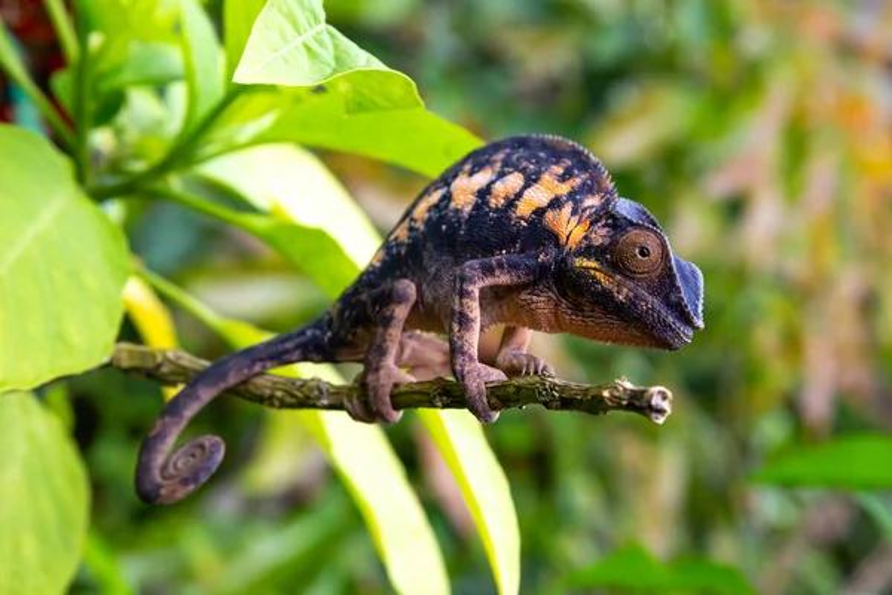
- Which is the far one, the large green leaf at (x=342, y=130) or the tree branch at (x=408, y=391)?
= large green leaf
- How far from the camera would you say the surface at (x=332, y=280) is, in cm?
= 53.5
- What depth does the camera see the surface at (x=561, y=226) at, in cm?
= 48.3
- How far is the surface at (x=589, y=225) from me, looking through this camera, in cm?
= 47.6
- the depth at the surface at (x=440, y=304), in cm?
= 49.7
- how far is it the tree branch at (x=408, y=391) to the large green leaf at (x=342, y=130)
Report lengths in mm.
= 122
